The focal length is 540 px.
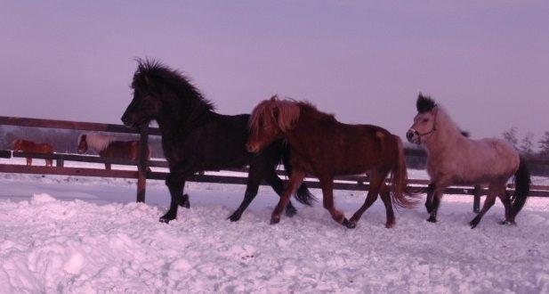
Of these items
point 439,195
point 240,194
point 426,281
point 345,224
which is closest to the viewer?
point 426,281

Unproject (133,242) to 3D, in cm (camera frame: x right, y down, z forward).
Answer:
(-131, 88, 495)

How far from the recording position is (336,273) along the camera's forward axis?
4.41m

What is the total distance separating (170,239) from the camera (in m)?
5.32

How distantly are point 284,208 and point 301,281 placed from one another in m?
2.89

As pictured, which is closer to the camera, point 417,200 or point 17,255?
point 17,255

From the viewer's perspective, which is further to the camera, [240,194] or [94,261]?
[240,194]

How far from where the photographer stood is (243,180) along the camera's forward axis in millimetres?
8641

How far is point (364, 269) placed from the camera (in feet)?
14.9

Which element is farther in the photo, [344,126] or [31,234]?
[344,126]

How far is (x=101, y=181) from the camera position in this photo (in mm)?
17422

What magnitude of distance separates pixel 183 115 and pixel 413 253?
11.3 ft

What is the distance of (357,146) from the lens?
23.7 ft

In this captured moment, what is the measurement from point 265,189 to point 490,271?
50.3 ft

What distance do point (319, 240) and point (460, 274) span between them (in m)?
1.87

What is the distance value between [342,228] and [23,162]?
845 inches

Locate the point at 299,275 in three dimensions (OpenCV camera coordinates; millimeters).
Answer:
(198, 1024, 4266)

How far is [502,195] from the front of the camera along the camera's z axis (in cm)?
878

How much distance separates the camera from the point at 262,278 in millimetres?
4184

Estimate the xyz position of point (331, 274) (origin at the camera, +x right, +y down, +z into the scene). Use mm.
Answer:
(462, 1035, 4340)

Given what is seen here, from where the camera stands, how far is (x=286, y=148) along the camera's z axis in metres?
7.58

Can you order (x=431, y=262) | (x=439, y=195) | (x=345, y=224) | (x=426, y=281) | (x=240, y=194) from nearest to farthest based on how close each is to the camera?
1. (x=426, y=281)
2. (x=431, y=262)
3. (x=345, y=224)
4. (x=439, y=195)
5. (x=240, y=194)

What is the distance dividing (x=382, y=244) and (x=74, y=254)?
327cm
